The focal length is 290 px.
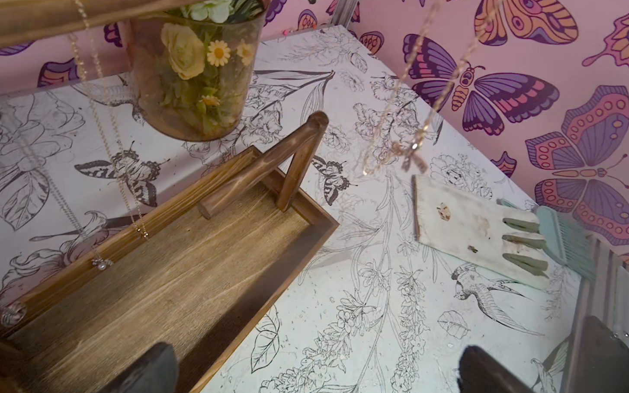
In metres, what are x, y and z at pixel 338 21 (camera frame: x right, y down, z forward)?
(0.063, -0.424, 0.751)

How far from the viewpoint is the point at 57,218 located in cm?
30.1

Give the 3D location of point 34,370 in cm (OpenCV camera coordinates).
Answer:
(-22.4, 13.1, 23.6)

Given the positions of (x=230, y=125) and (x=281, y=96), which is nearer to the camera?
(x=230, y=125)

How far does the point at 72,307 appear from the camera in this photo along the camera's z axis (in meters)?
0.264

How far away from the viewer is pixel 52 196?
311 mm

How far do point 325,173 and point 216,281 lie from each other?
0.716 feet

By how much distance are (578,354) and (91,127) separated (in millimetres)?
727

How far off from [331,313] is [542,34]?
1.928 feet

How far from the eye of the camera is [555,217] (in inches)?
22.47

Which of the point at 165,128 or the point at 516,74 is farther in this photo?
the point at 516,74

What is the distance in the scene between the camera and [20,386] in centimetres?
22.8

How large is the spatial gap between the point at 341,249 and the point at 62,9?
33.6 cm

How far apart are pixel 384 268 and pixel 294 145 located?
226mm

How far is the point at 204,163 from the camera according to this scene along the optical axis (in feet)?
1.282

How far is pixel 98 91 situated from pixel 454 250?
551 millimetres

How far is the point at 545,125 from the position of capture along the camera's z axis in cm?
56.9

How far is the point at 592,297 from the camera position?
493 mm

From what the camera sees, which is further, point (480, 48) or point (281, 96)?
point (480, 48)

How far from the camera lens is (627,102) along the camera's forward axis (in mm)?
479

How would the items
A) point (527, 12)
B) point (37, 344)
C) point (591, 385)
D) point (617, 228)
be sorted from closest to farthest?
point (37, 344) < point (591, 385) < point (527, 12) < point (617, 228)

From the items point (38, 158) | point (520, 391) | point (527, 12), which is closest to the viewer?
point (520, 391)

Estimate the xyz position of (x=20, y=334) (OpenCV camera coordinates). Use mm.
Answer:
(-243, 107, 243)
